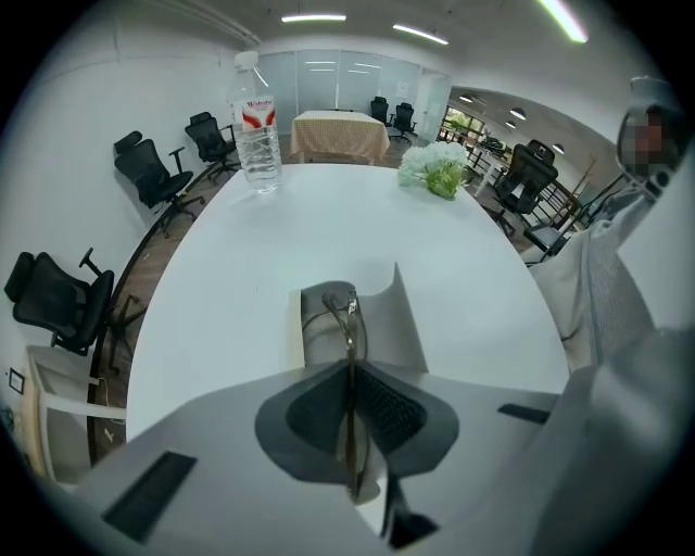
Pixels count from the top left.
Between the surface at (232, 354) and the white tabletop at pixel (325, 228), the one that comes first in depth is the surface at (232, 354).
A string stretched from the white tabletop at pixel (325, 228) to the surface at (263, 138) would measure 6.7 inches.
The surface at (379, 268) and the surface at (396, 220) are 4.0 inches apart.
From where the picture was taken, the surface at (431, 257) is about 7.9 inches away.
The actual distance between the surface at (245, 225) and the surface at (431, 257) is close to 10.4 inches.
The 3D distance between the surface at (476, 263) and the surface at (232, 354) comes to 12.4 inches.
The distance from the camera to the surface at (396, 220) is 9.4 inches.
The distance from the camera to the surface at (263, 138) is 7.1 inches.
